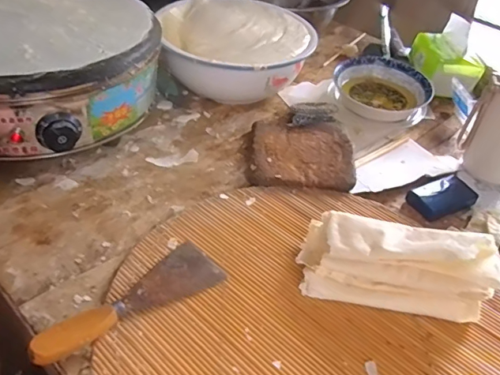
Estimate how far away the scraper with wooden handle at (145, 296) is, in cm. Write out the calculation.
Edges: (28, 349), (213, 260)
Actual span ≈ 20.6 cm
Apparent span = sqrt((213 - 28)^2 + (349 - 260)^2) = 205 px
Focal length ≈ 470 px
Distance = focal length * actual span / apparent span = 470 * 20.6 / 205 = 47.2 cm
